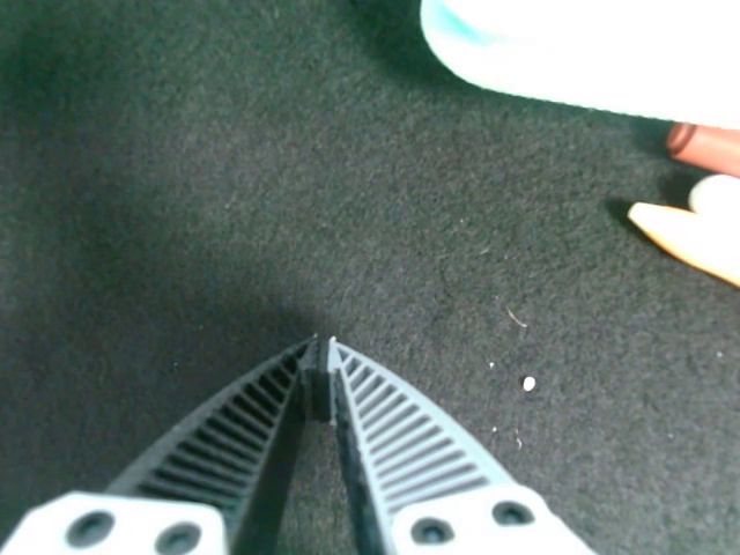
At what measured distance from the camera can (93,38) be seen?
17.2 cm

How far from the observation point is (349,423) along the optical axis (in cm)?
10.4

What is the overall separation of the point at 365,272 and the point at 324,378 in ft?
0.132

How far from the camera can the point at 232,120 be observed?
16.4cm

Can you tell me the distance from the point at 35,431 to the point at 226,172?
10.1 cm

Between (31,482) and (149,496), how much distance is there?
0.363 ft

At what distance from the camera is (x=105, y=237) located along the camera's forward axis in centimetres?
16.6

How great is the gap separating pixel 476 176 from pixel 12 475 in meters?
0.170

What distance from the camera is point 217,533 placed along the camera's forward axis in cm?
7.1

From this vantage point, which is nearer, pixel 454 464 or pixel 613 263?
pixel 454 464

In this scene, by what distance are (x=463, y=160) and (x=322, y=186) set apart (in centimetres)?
4.3

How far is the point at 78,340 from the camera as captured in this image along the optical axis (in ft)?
0.540

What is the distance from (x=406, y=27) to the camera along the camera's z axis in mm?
160

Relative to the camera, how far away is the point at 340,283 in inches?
6.12

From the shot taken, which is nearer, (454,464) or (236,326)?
(454,464)

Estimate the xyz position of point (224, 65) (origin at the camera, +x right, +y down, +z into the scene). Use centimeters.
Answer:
(-4.6, -6.7, 16.6)

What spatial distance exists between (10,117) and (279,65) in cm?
9.3

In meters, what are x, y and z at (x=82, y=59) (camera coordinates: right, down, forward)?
(-0.094, -0.071, 0.172)

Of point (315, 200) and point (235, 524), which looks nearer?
point (235, 524)

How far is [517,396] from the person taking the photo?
0.478 feet

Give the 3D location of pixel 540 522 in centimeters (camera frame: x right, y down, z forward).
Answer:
(2.4, 3.5, 7.5)
